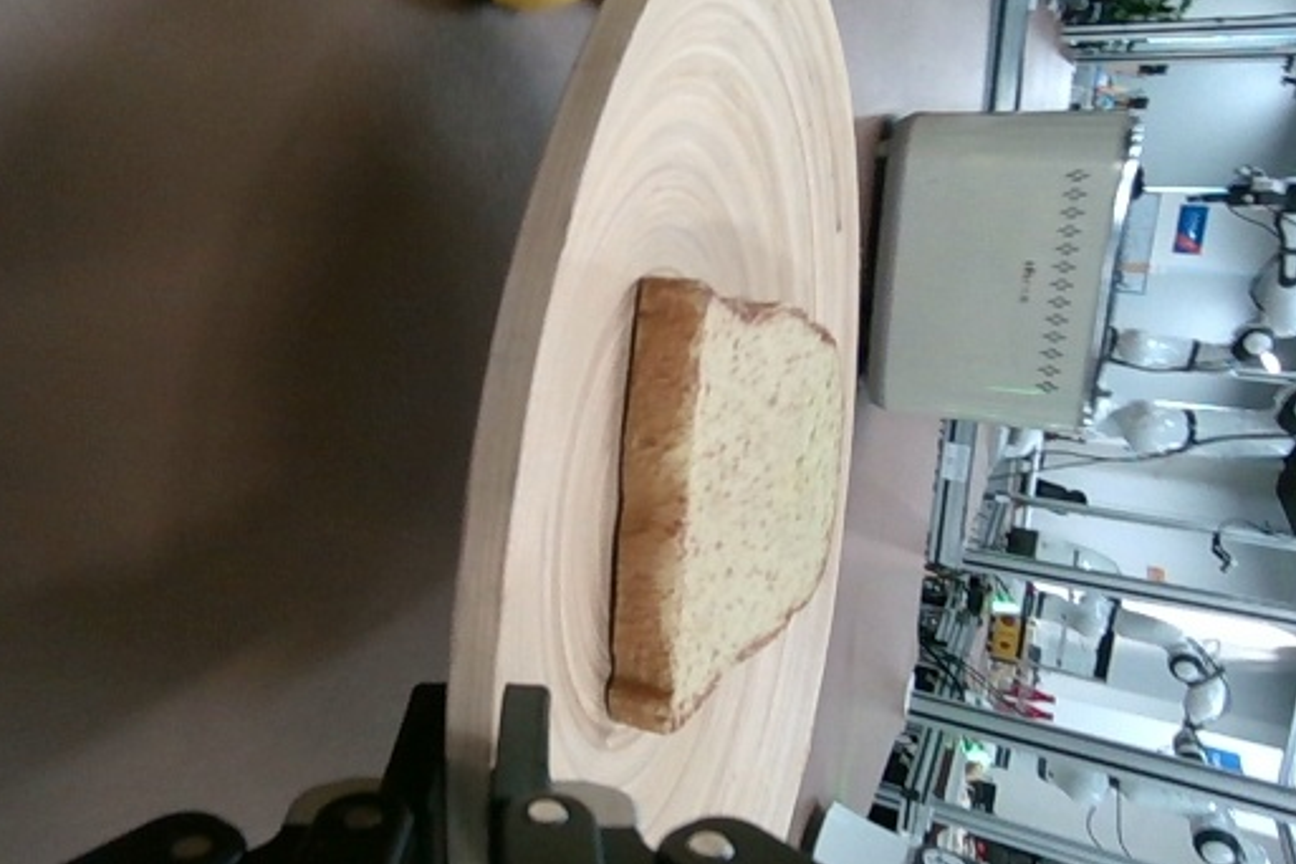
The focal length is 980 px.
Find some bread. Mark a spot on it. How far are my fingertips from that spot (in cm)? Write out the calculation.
Where the fingertips would meet: at (477, 780), depth ~ 16.4 cm
Bread: at (726, 488), depth ~ 24.9 cm
Ahead = object depth - fingertip depth = 24.9 - 16.4 = 8.5 cm
Right of the fingertips ~ 5.8 cm
Down from the fingertips ~ -4.2 cm
Distance = sqrt(ahead**2 + right**2 + down**2) = sqrt(8.5**2 + 5.8**2 + (-4.2)**2) = 11.1 cm
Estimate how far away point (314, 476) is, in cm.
23.9
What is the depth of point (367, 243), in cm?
24.6
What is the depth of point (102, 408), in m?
0.18
